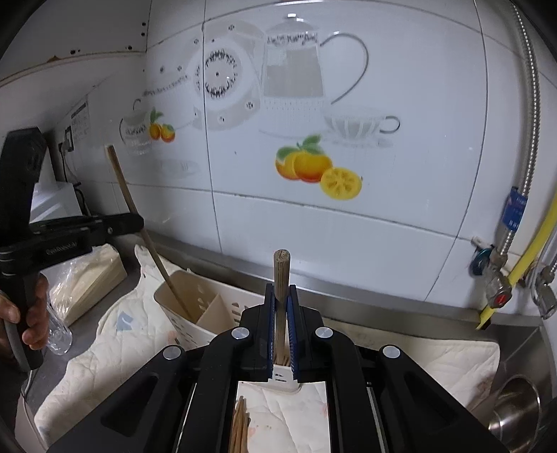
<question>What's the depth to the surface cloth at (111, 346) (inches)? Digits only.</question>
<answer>10.7</answer>
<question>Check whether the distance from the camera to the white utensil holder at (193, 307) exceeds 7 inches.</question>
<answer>Yes</answer>
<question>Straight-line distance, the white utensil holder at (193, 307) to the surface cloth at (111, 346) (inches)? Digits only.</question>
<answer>8.5</answer>
